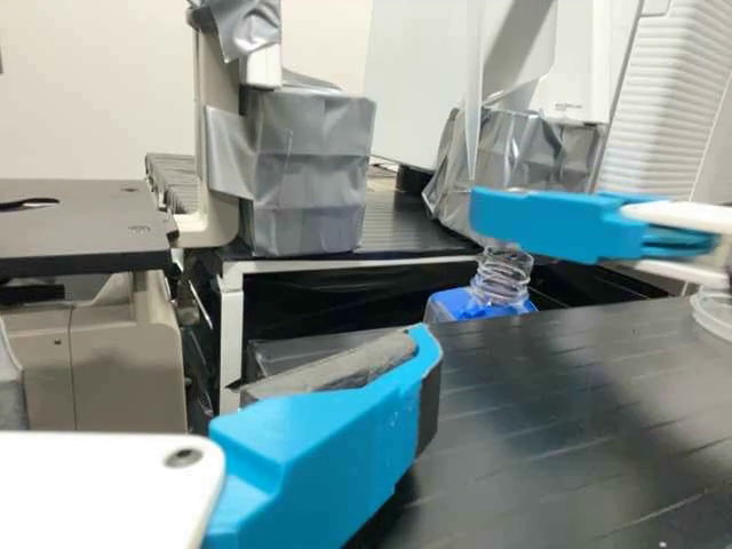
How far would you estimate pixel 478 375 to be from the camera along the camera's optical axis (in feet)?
0.766

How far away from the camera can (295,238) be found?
1.155 ft

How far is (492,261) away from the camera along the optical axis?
329mm

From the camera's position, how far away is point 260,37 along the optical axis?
284 millimetres

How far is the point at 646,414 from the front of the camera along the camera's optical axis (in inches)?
8.58

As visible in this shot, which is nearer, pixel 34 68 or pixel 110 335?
pixel 110 335

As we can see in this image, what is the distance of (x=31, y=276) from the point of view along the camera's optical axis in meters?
0.254

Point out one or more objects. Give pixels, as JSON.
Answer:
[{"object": "small clear bottle", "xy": [502, 278]}]

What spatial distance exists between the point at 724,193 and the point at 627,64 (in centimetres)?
23.7

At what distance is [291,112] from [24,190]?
0.202 m

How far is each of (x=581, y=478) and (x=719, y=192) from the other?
516 millimetres

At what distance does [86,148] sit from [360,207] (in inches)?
28.17

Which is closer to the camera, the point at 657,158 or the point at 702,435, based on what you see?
the point at 702,435

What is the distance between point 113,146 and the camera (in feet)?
2.908

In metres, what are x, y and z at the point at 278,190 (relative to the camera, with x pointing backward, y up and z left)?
(-0.336, 0.057, 0.059)

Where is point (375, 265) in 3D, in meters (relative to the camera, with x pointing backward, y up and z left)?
(-0.397, 0.007, -0.008)

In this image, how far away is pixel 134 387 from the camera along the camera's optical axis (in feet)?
1.095

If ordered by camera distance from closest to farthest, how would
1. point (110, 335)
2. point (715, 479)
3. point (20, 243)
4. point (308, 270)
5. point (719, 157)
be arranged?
point (715, 479) < point (20, 243) < point (110, 335) < point (308, 270) < point (719, 157)
